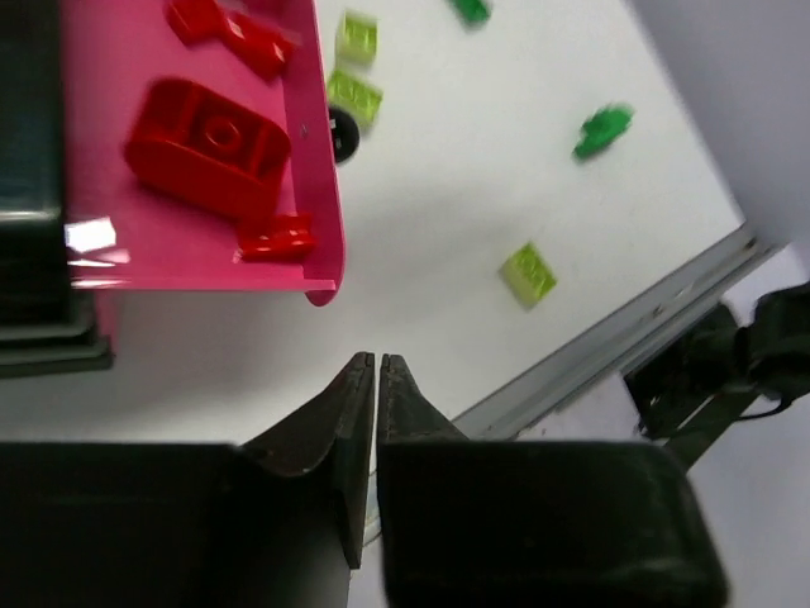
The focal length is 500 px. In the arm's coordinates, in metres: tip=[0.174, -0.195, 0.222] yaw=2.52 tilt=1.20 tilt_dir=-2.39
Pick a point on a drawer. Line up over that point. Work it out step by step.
Drawer: pixel (177, 259)
Spot straight below the gripper: (249, 409)
Gap right in the image ≈ -0.058 m
Gap up in the image ≈ 0.055 m
Image right, in the arm's axes = (cos(yaw), sin(yaw)) = (cos(2.52), sin(2.52)) = (-0.813, 0.582)
Image up, in the arm's axes = (-sin(yaw), cos(yaw)) = (-0.582, -0.813)
Move = gap right × image right + gap up × image up = -0.058 × (-0.813, 0.582) + 0.055 × (-0.582, -0.813) = (0.015, -0.078) m
Goal = tip + move = (0.174, -0.195) + (0.015, -0.078) = (0.189, -0.273) m
Length of the move = √(0.015² + (-0.078)²) = 0.079 m
Lined up already (within 0.02 m)? 0.079 ≥ 0.02, so no
